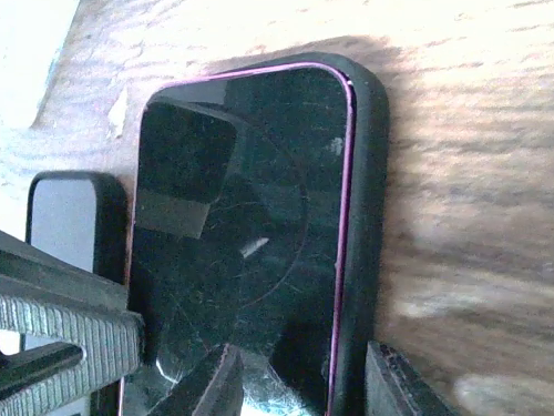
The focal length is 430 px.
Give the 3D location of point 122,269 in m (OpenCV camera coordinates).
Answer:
(-0.061, 0.024, 0.174)

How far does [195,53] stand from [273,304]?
9.5 cm

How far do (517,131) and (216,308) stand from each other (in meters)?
0.08

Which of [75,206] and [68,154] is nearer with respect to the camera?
[75,206]

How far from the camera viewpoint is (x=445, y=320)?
0.286 ft

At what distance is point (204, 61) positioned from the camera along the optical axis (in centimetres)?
14.7

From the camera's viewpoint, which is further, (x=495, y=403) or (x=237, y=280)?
(x=237, y=280)

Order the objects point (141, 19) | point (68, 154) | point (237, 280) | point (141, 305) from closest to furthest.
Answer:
point (237, 280), point (141, 305), point (141, 19), point (68, 154)

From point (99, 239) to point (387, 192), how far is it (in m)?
0.12

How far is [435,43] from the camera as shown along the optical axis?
9.2cm

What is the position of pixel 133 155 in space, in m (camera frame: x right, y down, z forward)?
(-0.057, -0.021, 0.175)

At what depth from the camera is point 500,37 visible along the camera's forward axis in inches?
3.25

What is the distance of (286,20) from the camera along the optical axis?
0.400 feet

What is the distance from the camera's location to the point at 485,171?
0.08 m

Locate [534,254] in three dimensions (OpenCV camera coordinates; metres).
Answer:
(0.047, 0.009, 0.077)

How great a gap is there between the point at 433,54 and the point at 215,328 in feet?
0.27

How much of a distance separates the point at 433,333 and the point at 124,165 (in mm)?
139

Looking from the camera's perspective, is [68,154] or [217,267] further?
[68,154]

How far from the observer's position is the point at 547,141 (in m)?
0.08

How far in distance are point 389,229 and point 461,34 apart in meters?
0.04

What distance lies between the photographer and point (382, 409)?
0.262 feet

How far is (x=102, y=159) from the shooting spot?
194mm

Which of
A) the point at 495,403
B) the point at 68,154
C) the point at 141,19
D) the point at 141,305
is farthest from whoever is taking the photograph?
the point at 68,154
